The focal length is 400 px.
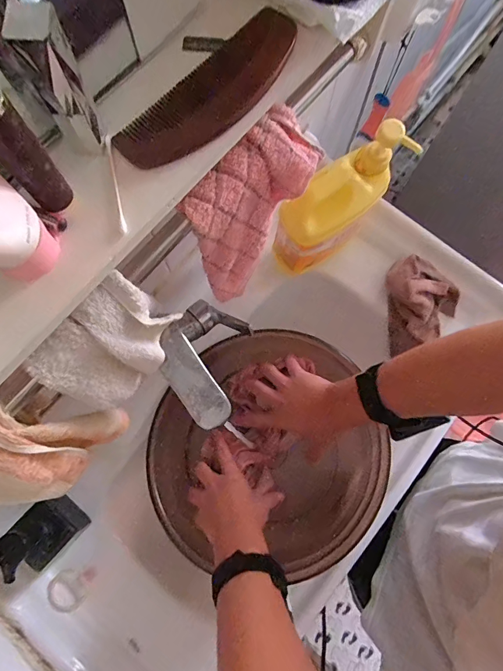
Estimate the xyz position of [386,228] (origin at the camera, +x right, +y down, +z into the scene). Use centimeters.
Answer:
(21.9, -17.5, 64.5)

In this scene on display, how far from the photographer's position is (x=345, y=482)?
60.2 centimetres

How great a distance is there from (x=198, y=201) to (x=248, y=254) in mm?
111

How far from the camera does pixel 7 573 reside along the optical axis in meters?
0.437

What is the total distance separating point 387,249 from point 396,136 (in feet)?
0.812

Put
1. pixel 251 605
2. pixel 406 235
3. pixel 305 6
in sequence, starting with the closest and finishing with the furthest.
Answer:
pixel 305 6 < pixel 251 605 < pixel 406 235

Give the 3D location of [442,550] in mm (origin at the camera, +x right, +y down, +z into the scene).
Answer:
(215, 242, 448)

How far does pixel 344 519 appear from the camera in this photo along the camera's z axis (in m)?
0.589

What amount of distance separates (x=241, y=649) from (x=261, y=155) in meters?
0.410

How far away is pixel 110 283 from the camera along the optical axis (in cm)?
30.9

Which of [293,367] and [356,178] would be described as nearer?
[356,178]

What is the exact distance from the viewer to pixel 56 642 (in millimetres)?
508

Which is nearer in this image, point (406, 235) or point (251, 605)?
point (251, 605)

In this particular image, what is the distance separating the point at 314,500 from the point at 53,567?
380 millimetres

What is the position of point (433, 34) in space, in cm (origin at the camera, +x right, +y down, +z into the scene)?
(25.1, -41.5, 54.9)

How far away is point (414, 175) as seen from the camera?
1.115m

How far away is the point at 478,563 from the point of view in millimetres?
384

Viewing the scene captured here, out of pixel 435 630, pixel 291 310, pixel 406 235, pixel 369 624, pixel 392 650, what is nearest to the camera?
pixel 435 630

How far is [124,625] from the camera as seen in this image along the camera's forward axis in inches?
21.40

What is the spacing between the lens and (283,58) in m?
0.295

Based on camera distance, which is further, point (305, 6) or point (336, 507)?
point (336, 507)

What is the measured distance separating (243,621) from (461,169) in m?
1.078

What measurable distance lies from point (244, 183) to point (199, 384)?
0.638 ft
